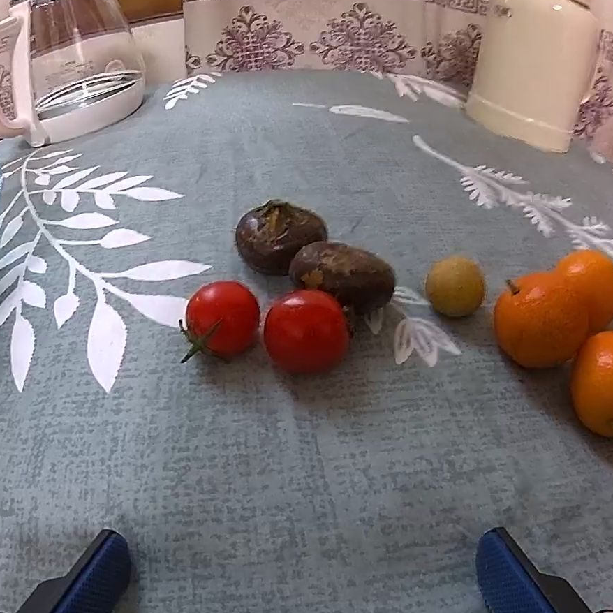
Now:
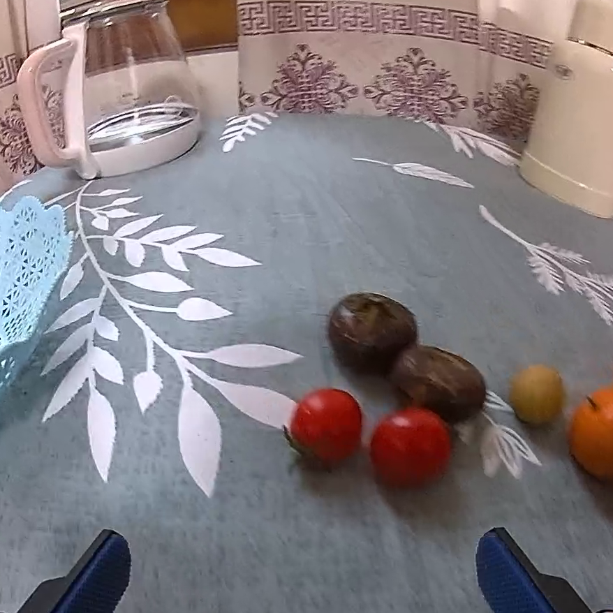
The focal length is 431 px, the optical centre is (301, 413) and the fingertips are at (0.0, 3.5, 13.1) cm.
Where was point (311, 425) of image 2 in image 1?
[202, 314]
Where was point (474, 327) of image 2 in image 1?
[395, 236]
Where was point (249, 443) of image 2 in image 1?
[152, 343]
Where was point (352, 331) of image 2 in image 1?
[256, 234]
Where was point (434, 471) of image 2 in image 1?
[334, 357]
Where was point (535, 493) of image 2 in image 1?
[456, 384]
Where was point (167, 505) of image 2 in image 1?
[71, 404]
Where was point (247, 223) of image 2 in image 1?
[177, 164]
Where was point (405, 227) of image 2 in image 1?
[333, 156]
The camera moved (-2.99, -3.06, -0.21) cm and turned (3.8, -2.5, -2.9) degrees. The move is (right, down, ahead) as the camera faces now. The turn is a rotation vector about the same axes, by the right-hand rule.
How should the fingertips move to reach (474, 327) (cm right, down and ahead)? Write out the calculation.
Match in image 1: (395, 236)
Lens distortion: too large to triangulate
Estimated depth ≈ 21.0 cm
Right of the camera ≈ 9.1 cm
Down from the camera ≈ -4.5 cm
From the fingertips = (right, down, depth) - fingertips = (9.1, -4.5, 21.0) - (0.0, 3.5, 13.1) = (9.1, -8.0, 7.9) cm
Between the fingers? no
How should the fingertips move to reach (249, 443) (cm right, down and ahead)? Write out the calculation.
Match in image 1: (152, 343)
Lens distortion: small
Without the rotation = (152, 343) rotated by (-3.8, 2.5, 2.9) degrees = (177, 366)
Parallax in y = 366 - 443 = -77 px
Pixels from centre = 366 - 413 = -47 px
Depth = (focal length × move down - pixels from centre × move ahead) / parallax = (431 × (-3.06) - (-47) × (-0.21)) / (-77) = (-1318.86 - 9.87) / (-77) = -1328.73 / (-77) = 17.3 cm
Right of the camera = (x - centre x) × depth / focal length = (249 - 301) × 17.3 / 431 = -2.1 cm
Down from the camera = (y - centre y) × depth / focal length = (443 - 413) × 17.3 / 431 = 1.2 cm
From the fingertips = (right, down, depth) - fingertips = (-2.1, 1.2, 17.3) - (0.0, 3.5, 13.1) = (-2.1, -2.3, 4.2) cm
Between the fingers? no
